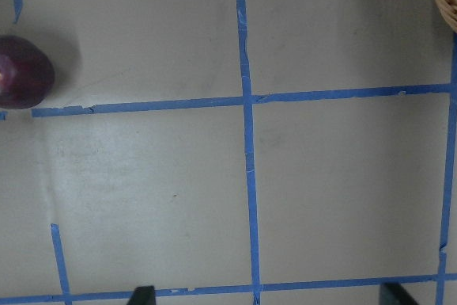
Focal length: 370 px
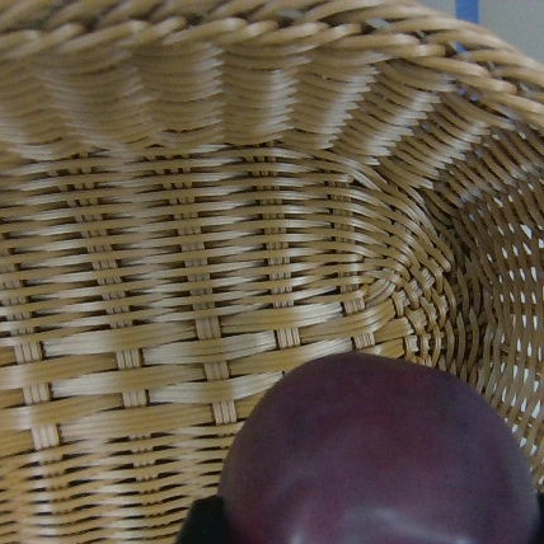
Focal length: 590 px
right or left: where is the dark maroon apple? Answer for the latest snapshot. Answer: Right.
